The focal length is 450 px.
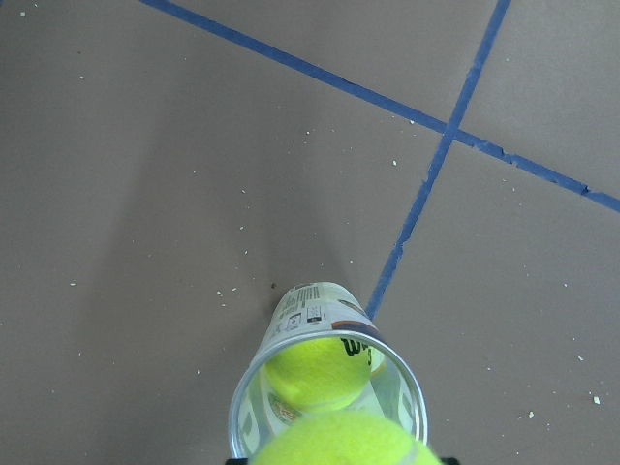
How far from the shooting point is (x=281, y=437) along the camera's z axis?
0.544 ft

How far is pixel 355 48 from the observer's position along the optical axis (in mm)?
382

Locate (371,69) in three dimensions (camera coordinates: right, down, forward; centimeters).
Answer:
(5.2, -14.0, 38.2)

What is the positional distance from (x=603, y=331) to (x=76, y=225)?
1.507 feet

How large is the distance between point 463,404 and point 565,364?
0.093 m

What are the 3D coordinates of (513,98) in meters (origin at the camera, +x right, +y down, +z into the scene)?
(0.173, -0.116, 0.381)

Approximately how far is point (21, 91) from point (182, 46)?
144 millimetres

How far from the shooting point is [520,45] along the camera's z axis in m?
0.381

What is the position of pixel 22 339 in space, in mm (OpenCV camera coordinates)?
(-247, 91, 386)

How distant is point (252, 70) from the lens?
38.2 cm

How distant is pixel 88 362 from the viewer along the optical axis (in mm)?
386

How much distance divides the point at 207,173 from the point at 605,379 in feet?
1.257

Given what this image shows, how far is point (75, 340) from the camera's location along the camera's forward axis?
1.266ft

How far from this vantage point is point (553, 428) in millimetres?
384

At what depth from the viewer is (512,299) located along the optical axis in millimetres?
383

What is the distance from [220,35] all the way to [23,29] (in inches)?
6.68

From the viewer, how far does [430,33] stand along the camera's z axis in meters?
0.381

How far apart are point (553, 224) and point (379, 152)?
6.31 inches
